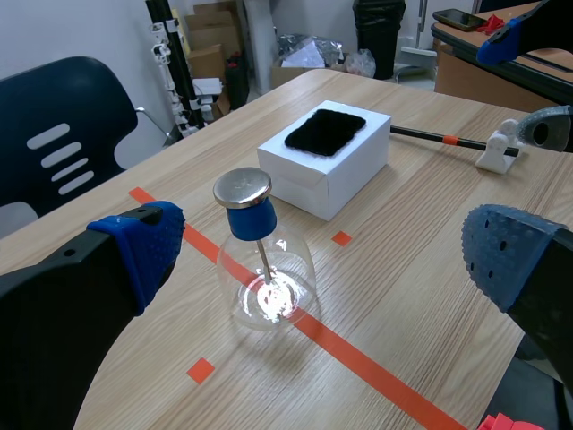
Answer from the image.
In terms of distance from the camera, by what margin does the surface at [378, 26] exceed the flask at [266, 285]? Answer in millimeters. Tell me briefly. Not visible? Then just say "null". The surface at [378, 26] sits 1887 mm further back.
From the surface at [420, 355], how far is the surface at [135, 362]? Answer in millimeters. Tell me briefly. Close to 271 mm.
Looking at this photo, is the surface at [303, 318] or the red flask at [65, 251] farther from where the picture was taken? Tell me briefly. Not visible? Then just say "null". null
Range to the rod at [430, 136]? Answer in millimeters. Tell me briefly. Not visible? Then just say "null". I'd estimate 533 mm.
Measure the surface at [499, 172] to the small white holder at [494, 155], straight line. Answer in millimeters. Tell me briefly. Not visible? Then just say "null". Just about 29 mm.
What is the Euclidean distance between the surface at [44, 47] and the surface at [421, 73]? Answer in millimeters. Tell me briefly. 2209 mm
